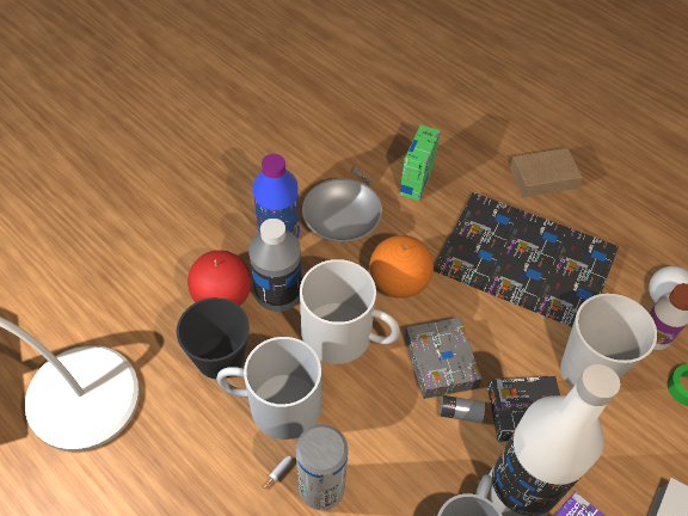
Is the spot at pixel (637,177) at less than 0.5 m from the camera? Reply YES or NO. NO.
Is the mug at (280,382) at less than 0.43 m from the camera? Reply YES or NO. NO.
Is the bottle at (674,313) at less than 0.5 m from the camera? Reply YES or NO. NO.
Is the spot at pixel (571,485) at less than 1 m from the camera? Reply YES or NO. YES.
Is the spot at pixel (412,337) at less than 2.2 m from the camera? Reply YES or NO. YES.
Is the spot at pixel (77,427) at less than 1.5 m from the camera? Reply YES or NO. YES.
